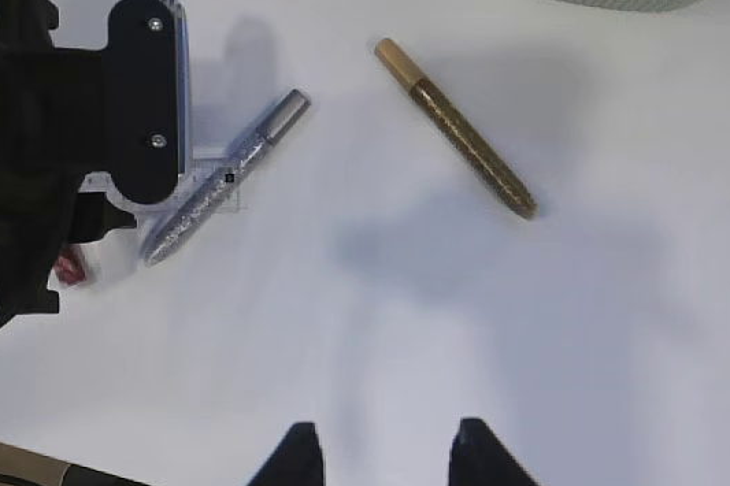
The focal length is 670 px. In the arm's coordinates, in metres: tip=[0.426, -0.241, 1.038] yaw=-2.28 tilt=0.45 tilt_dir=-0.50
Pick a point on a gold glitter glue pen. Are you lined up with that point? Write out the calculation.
Gold glitter glue pen: at (491, 167)
Spot straight below the gripper: (417, 351)
Gap right in the image ~ 0.040 m
Gap up in the image ~ 0.100 m
Image right, in the arm's axes = (cos(yaw), sin(yaw)) = (cos(-2.28), sin(-2.28)) = (-0.651, -0.759)
Image up, in the arm's axes = (-sin(yaw), cos(yaw)) = (0.759, -0.651)
Move = gap right * image right + gap up * image up = 0.040 * (-0.651, -0.759) + 0.100 * (0.759, -0.651) = (0.050, -0.095) m
Target = tip + move = (0.426, -0.241) + (0.050, -0.095) = (0.476, -0.336) m
Distance to move = sqrt(0.050**2 + (-0.095)**2) = 0.107 m
Lined up (within 0.02 m)? 0.107 >= 0.02, so no
